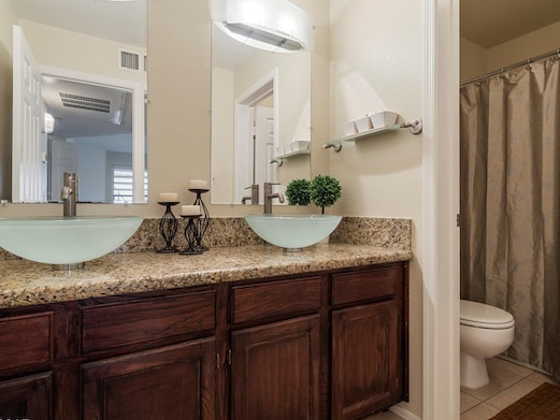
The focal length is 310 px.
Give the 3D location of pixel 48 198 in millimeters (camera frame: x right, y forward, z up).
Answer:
(-910, 1236, 46)

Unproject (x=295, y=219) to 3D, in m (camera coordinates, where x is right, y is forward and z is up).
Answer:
(0.06, 1.26, -0.04)

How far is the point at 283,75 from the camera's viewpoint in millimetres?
1823

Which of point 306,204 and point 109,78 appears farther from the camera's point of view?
point 306,204

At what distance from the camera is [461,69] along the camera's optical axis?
2703 millimetres

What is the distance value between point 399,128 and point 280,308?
3.22 feet

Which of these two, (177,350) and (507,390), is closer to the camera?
(177,350)

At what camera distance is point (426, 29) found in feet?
4.54

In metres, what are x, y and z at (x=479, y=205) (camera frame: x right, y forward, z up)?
(1.47, 2.32, 0.03)

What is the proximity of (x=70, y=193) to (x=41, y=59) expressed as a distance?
0.57 m

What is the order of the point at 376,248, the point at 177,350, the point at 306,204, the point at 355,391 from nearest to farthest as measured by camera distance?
the point at 177,350 < the point at 355,391 < the point at 376,248 < the point at 306,204

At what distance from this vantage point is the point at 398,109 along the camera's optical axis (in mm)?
1508

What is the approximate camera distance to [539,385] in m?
1.79

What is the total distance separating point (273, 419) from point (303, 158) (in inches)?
51.9

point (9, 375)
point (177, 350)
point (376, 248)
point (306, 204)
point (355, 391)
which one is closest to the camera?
point (9, 375)

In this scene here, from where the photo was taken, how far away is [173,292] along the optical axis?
89 cm

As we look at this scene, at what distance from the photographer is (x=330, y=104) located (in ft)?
6.42

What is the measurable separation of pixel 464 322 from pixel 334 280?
1.01m

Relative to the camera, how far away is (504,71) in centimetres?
217

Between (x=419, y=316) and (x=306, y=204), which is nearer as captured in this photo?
(x=419, y=316)

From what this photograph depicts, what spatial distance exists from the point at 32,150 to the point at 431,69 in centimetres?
166

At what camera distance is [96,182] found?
1321 mm

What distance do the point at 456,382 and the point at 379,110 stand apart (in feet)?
4.37
